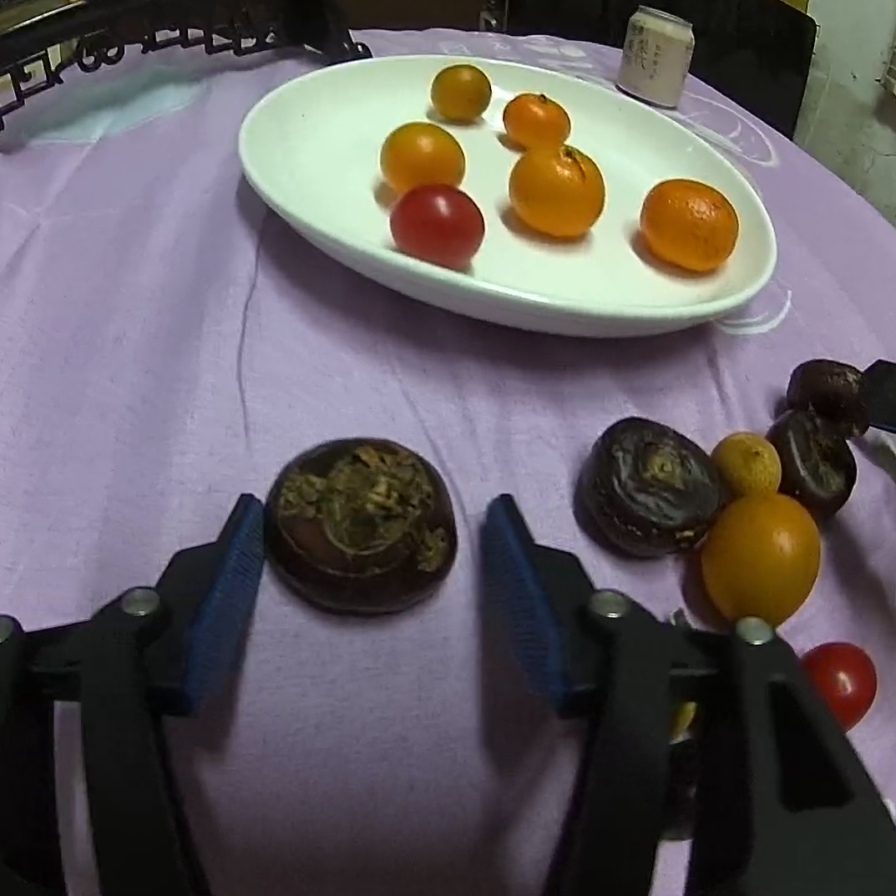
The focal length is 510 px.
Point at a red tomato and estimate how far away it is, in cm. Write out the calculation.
Position in the image: (437, 225)
Endpoints: (393, 209), (482, 237)
Span in the image = sqrt((482 - 393)^2 + (237 - 209)^2) = 93 px
Physical span ≈ 3.1 cm
Distance = focal length * physical span / span in the image = 510 * 3.1 / 93 = 17.0 cm
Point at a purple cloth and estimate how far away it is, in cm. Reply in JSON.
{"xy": [98, 346], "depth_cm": 16.3}
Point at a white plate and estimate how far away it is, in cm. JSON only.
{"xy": [312, 139], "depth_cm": 24.1}
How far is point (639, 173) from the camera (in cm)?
25.5
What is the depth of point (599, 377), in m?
0.161
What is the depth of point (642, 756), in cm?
4.4
